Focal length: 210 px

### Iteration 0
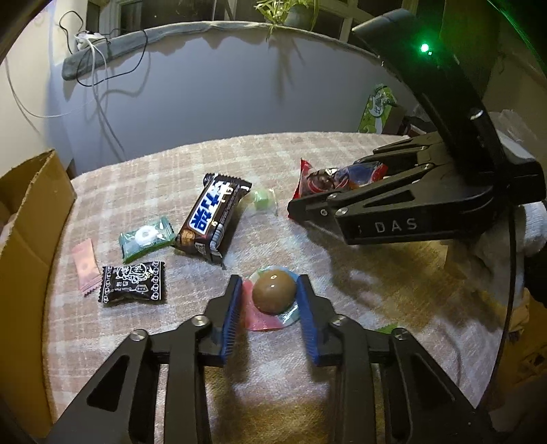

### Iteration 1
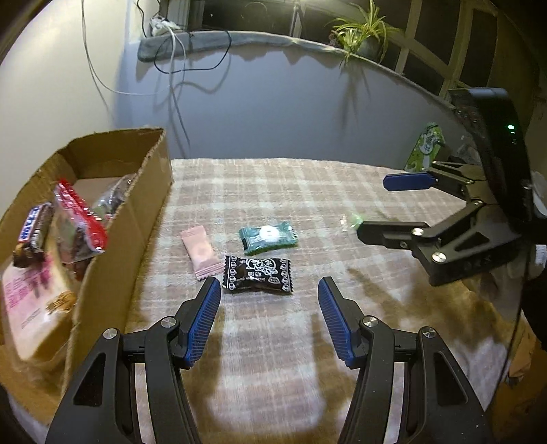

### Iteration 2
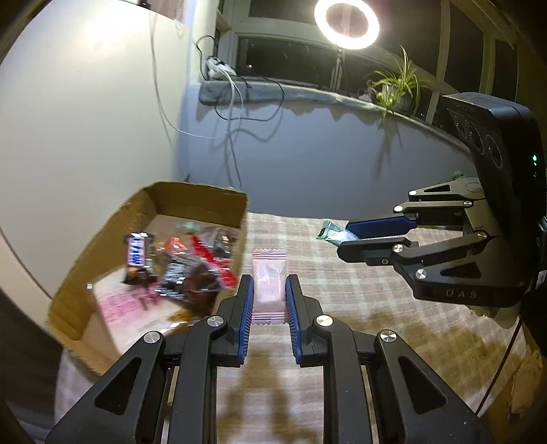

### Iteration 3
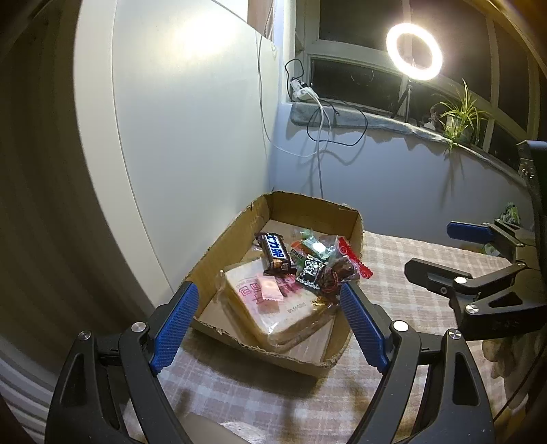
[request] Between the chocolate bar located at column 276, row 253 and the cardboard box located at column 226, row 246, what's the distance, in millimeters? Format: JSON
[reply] {"answer_mm": 69}
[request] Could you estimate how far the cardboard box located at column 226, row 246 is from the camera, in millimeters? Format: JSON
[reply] {"answer_mm": 275}
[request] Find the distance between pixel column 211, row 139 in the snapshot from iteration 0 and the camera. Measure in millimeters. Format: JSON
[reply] {"answer_mm": 631}
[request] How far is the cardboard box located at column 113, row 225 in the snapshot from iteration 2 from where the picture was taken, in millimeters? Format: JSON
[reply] {"answer_mm": 222}
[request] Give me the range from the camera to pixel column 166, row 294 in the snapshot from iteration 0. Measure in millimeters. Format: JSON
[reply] {"answer_mm": 121}
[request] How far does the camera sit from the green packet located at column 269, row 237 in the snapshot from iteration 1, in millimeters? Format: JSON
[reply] {"answer_mm": 180}
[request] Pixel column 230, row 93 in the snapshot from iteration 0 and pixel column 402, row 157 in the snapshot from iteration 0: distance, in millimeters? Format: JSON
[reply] {"answer_mm": 585}
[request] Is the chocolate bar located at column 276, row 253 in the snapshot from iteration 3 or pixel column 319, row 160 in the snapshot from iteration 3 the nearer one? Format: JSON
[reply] {"answer": "chocolate bar located at column 276, row 253 in the snapshot from iteration 3"}
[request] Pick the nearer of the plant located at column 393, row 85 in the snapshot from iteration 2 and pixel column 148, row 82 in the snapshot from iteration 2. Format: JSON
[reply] {"answer": "pixel column 148, row 82 in the snapshot from iteration 2"}
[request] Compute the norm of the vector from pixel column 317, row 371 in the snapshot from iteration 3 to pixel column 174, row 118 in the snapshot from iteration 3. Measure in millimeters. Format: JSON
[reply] {"answer_mm": 282}
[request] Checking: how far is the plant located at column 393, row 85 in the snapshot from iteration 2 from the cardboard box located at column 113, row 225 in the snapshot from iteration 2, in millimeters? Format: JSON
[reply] {"answer_mm": 871}
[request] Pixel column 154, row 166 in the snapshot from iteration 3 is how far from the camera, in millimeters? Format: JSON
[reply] {"answer_mm": 179}
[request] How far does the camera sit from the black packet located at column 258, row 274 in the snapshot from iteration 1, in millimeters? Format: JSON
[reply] {"answer_mm": 150}
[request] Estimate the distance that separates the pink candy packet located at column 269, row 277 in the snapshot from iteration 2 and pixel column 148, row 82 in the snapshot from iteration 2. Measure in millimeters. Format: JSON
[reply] {"answer_mm": 452}
